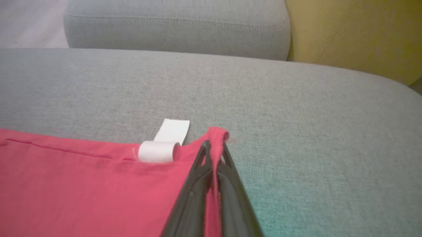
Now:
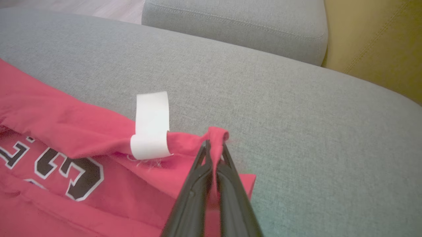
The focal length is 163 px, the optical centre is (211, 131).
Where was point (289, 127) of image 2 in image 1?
[276, 177]
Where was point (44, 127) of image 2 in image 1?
out of view
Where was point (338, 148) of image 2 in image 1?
[347, 191]
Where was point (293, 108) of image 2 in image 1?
[275, 140]
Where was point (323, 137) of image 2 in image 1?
[324, 178]
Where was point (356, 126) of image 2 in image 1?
[359, 145]
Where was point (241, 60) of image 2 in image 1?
[191, 78]
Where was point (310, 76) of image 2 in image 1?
[284, 82]
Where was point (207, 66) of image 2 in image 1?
[142, 99]
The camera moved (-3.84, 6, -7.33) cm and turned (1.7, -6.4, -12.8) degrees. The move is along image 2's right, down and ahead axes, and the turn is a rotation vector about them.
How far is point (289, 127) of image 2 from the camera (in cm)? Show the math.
In image 1: (276, 177)
Lens distortion: small
With the camera's turn undone = (276, 177) rotated by (-1.7, 6.4, 12.8) degrees = (285, 201)
Disparity in y = 201 - 127 = 74 px
Pixels from centre = 201 - 131 = 70 px
Depth = (focal length · move down - pixels from centre · move ahead) / disparity = (163 · 6 - 70 · (-7.33)) / 74 = (978 - (-513.1)) / 74 = 1491.1 / 74 = 20.1 cm
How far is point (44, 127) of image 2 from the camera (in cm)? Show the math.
In image 1: out of view, so can't triangulate
Estimated depth ≈ 15.5 cm
